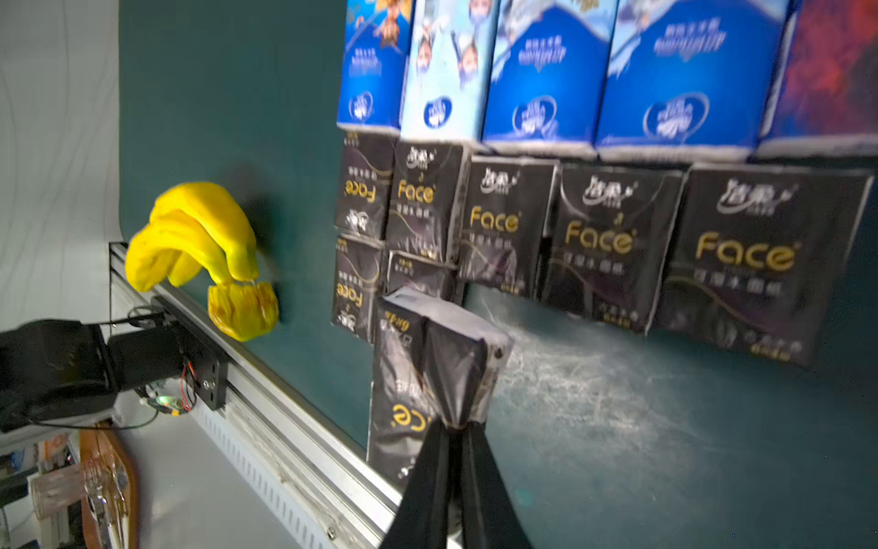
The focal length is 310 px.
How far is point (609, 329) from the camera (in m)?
0.154
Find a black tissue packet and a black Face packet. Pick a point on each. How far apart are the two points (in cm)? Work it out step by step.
Black tissue packet: pixel (370, 149), depth ≈ 19.6 cm
Black Face packet: pixel (510, 189), depth ≈ 15.2 cm
Offset in the image plane ≈ 8.6 cm
Depth offset = 19.6 − 15.2 = 4.4 cm
Straight-line distance = √(offset in the image plane² + depth offset²) = √(8.6² + 4.4²) = 9.7 cm
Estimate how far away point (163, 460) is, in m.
0.457
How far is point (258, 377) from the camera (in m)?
0.315
